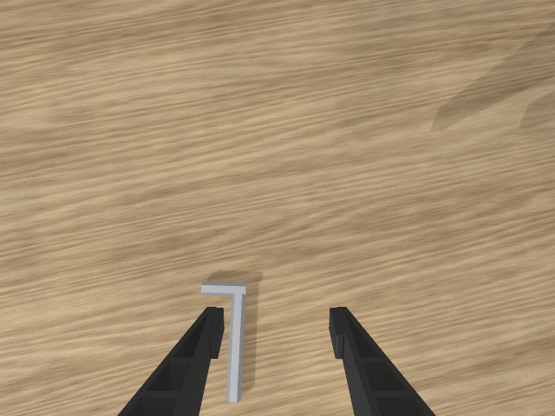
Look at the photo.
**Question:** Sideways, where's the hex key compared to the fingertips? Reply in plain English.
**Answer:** About 21 mm left, I think.

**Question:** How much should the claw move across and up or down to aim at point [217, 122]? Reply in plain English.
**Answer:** Slide 34 mm left and 56 mm up.

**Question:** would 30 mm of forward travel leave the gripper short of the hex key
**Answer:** Yes

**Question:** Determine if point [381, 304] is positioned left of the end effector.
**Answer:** No

